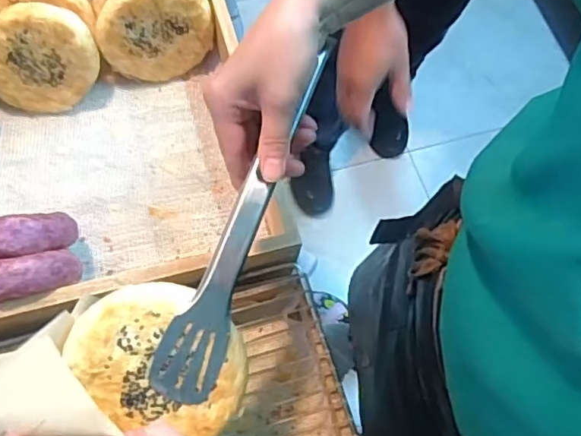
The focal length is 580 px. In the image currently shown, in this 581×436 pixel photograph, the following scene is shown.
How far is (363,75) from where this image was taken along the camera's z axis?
66.0 cm

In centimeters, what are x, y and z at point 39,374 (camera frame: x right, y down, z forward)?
(-16.2, 10.1, 35.9)

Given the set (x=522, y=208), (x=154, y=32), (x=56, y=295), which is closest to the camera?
(x=522, y=208)

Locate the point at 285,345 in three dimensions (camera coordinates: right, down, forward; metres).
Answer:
(-0.006, 0.116, 0.533)

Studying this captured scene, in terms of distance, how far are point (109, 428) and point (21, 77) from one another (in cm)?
38.7

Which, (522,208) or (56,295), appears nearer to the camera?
(522,208)

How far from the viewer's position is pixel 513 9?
1606 millimetres

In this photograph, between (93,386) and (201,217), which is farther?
(201,217)

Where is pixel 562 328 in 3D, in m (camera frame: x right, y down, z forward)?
(0.108, 0.044, 0.247)

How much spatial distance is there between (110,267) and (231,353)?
0.229 metres

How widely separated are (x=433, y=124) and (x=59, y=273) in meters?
1.284

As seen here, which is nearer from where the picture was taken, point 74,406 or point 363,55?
point 74,406

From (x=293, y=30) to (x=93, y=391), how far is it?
0.263 meters

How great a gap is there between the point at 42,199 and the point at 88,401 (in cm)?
29.0

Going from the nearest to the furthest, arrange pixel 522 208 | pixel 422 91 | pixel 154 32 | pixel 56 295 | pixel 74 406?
pixel 522 208 → pixel 74 406 → pixel 56 295 → pixel 154 32 → pixel 422 91

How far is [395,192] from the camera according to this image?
148.5cm

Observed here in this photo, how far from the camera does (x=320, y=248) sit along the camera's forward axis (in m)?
1.397

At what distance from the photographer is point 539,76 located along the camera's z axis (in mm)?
1632

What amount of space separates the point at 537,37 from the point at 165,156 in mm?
1366

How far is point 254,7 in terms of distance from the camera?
1693mm

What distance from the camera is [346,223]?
1435 mm

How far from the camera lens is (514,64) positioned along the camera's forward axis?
162.7 centimetres

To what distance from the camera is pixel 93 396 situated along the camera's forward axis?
357mm
